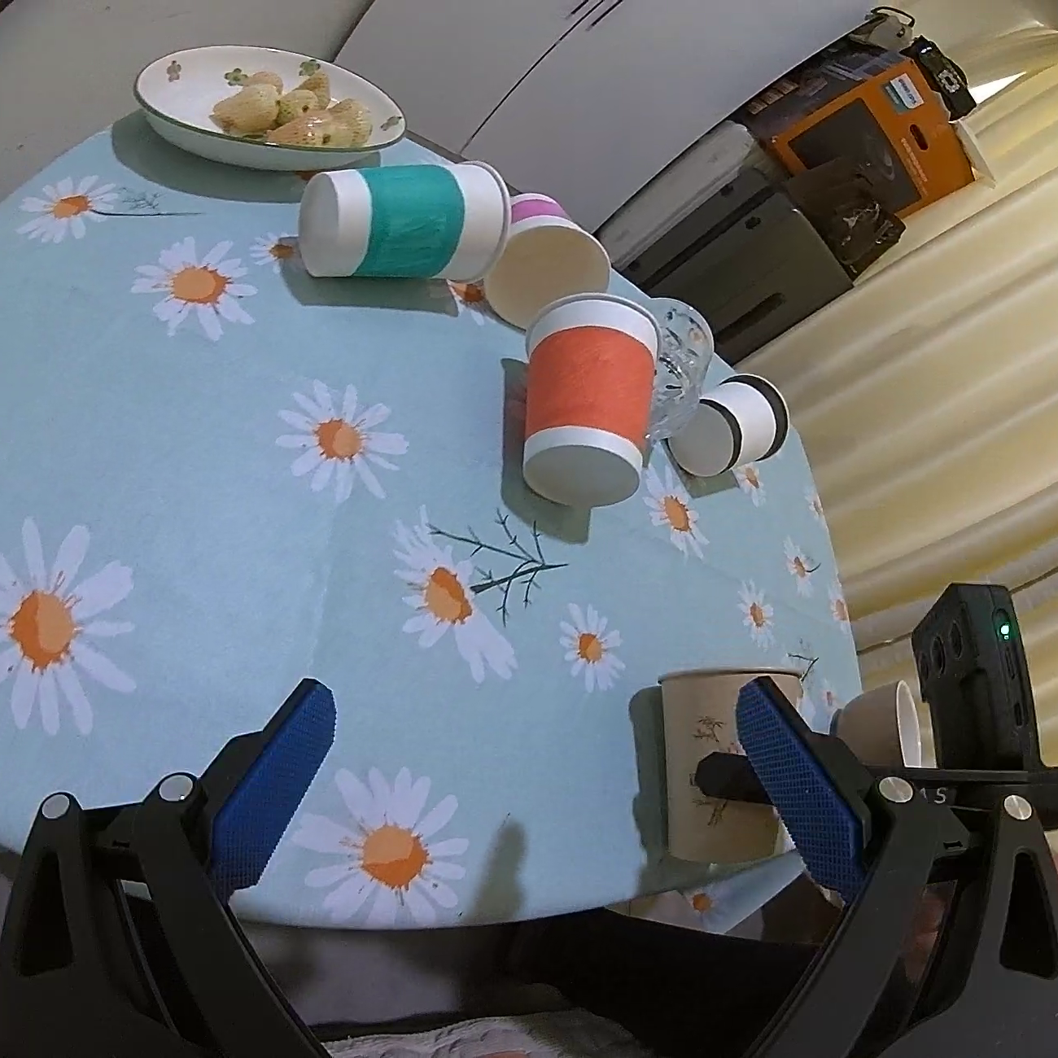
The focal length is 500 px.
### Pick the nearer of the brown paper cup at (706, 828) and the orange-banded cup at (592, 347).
brown paper cup

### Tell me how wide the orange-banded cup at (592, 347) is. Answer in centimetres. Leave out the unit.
5.8

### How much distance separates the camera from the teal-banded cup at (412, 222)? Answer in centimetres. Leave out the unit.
19.1

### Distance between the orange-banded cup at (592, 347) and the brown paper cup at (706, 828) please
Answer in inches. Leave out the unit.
8.8

